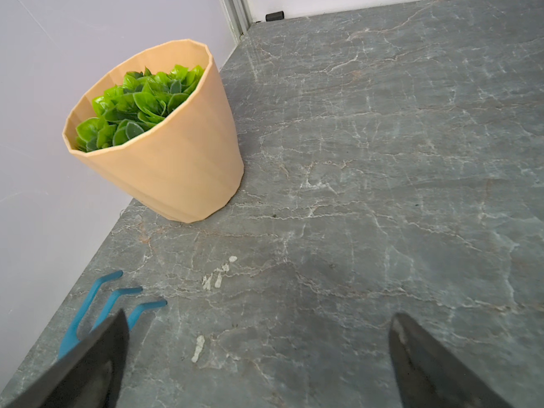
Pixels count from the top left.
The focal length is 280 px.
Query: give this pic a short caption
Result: potted greenery beside a pale wall
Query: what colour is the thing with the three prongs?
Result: the pronged thing is blue.
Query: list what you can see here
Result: tilted pot, leafy plant, pronged tool, gripper fingers, marbled surface
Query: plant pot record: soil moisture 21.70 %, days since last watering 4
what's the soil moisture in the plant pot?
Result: the soil moisture is 21.70 %.
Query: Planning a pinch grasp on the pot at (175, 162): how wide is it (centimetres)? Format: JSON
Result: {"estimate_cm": 16}
